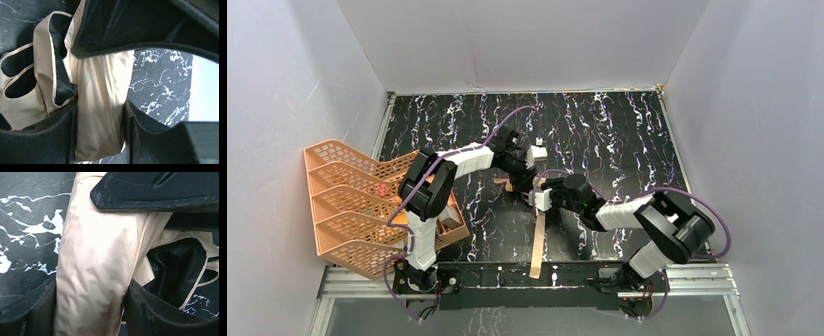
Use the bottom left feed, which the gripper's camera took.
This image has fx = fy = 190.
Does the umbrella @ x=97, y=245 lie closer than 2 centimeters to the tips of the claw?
no
